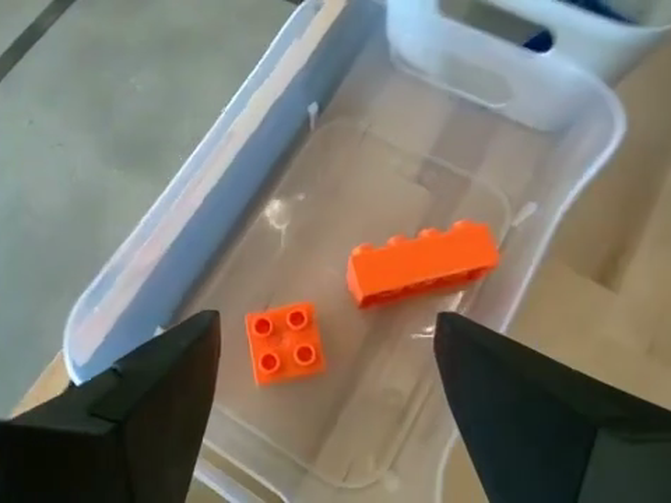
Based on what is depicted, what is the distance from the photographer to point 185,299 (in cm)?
22.7

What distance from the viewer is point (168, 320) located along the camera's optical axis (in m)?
0.22

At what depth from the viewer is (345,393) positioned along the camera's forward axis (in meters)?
0.22

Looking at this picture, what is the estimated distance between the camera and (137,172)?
1.24 meters

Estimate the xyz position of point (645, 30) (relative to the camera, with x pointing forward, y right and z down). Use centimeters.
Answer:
(19.1, 12.2, -8.8)

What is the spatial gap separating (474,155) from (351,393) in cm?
14.5

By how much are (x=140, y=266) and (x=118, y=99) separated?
54.55 inches

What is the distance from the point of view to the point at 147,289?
0.561 ft

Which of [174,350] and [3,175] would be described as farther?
[3,175]

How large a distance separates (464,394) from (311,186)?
17.6 centimetres

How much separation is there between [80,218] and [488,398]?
1.32m

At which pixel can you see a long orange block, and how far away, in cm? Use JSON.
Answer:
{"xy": [424, 263], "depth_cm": 20.4}

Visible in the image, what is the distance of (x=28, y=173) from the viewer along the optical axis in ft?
4.06

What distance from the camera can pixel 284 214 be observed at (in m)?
0.25

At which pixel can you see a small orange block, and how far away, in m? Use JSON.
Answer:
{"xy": [284, 343], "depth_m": 0.202}

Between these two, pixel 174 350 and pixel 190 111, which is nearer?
pixel 174 350

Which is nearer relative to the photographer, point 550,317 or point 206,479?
point 206,479

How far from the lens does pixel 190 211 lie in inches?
6.87

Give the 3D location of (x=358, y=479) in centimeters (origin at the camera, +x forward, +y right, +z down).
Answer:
(20.4, 1.0, 10.3)

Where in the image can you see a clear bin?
[195,196]
